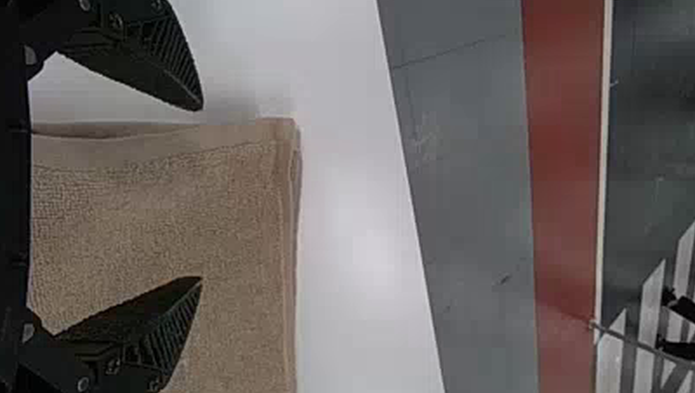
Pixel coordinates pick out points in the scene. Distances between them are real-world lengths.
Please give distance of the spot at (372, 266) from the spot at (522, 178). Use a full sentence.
Measured in 3D, the distance from the spot at (372, 266) to the spot at (522, 178) is 183cm.

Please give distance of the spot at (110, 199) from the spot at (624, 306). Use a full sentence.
Measured in 3D, the distance from the spot at (110, 199) to the spot at (624, 306) is 420cm.

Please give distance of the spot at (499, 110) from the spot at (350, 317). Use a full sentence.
Measured in 3D, the distance from the spot at (499, 110) to the spot at (350, 317) is 163cm.

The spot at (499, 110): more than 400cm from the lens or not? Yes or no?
no

